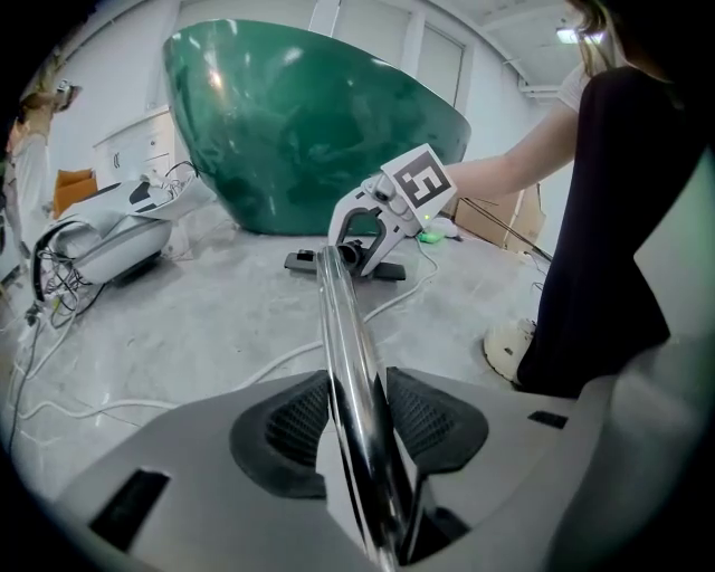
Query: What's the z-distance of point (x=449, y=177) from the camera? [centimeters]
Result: 16.6 centimeters from the camera.
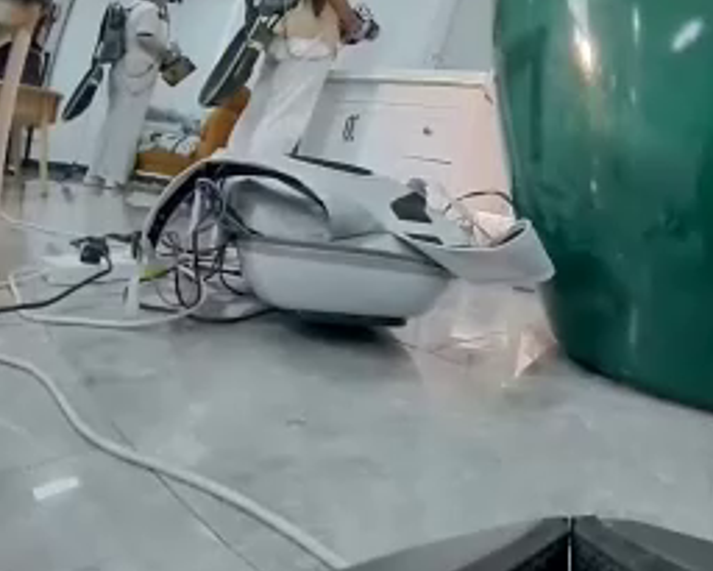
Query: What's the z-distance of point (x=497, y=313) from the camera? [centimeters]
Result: 96.4 centimeters from the camera.
